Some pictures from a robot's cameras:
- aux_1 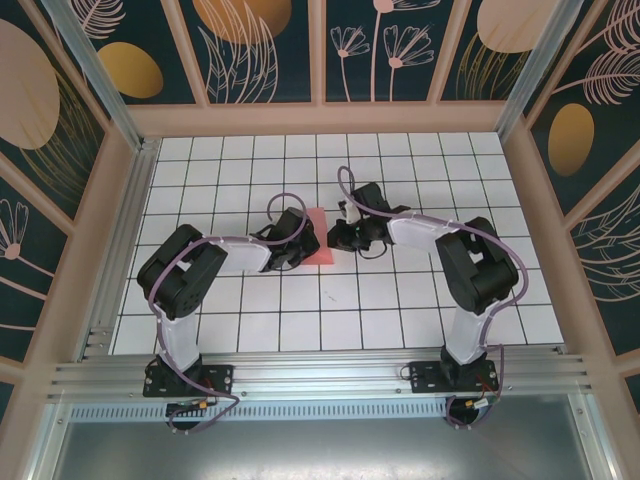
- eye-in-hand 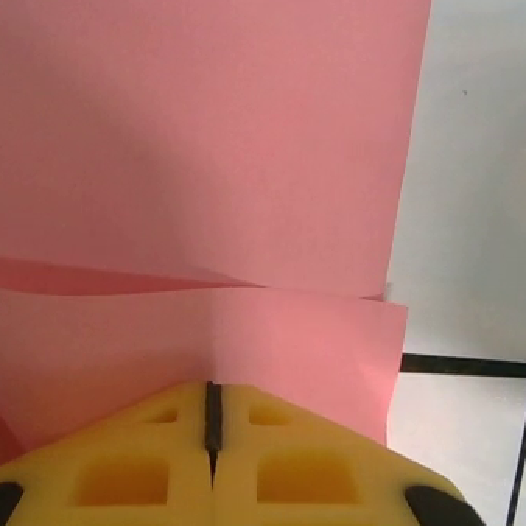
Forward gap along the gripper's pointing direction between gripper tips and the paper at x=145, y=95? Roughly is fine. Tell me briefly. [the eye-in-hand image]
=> The paper at x=145, y=95 is 15 mm ahead.
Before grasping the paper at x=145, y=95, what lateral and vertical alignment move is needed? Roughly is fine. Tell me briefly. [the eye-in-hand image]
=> Move 10 mm to the left and 46 mm up.
